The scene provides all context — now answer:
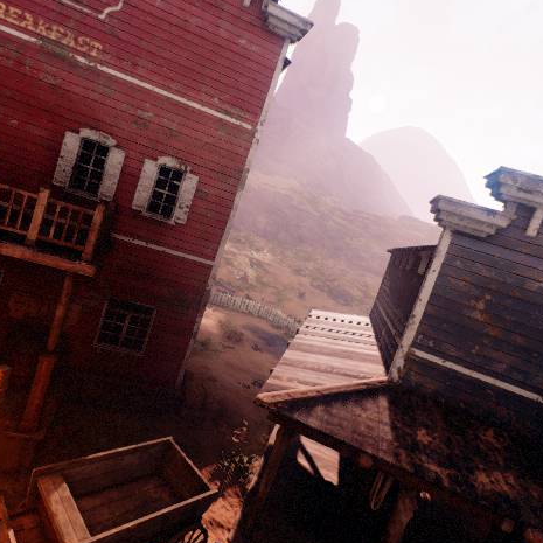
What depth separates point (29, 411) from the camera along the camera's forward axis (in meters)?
7.57

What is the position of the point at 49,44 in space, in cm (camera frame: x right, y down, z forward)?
(-537, -549, 853)

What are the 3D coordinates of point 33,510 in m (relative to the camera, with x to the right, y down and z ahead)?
(-3.91, 3.90, 6.03)

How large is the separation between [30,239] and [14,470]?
4956 mm

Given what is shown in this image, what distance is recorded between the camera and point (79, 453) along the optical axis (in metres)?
8.86

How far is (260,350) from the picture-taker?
799 inches

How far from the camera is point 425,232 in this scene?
5976 centimetres

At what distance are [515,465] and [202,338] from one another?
48.5ft

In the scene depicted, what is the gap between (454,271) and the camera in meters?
7.72

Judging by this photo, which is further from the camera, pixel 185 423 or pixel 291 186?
pixel 291 186

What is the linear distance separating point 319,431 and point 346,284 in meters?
33.5

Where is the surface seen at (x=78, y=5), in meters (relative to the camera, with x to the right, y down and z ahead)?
(-4.68, -6.47, 8.56)

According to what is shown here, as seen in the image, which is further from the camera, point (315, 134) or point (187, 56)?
point (315, 134)

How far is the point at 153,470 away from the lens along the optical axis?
25.5 feet

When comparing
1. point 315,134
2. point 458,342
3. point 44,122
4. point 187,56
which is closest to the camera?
point 458,342

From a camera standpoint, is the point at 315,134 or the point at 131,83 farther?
the point at 315,134

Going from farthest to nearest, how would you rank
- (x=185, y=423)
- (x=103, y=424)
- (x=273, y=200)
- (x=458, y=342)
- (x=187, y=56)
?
(x=273, y=200), (x=185, y=423), (x=103, y=424), (x=187, y=56), (x=458, y=342)

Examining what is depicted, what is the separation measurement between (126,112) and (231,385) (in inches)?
421

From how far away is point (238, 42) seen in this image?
9.79m

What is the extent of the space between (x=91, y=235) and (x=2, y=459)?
510cm

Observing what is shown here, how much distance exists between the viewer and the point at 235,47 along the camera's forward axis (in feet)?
32.1

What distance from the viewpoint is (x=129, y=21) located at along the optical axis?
8.93m

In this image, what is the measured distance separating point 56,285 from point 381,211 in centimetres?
6932
